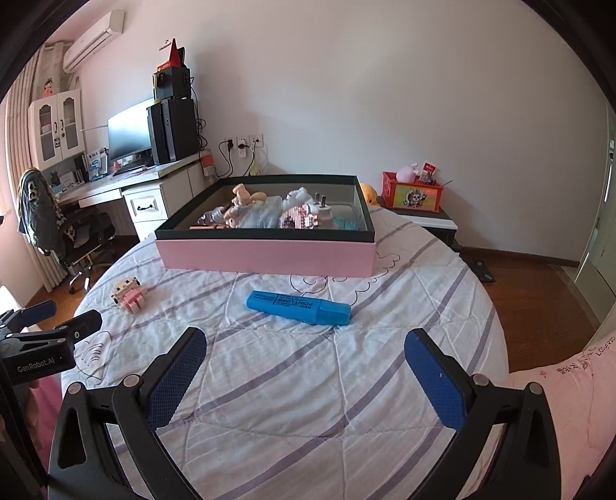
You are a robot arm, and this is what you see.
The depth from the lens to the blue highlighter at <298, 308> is 21.7 cm.
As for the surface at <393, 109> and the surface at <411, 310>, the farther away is the surface at <393, 109>.
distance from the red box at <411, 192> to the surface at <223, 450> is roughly 132.9 cm
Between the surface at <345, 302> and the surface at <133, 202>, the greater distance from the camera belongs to the surface at <133, 202>.
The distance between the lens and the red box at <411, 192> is 115.9 cm.
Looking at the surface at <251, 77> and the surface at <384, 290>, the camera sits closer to the surface at <384, 290>.
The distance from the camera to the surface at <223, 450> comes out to 11.6 cm.
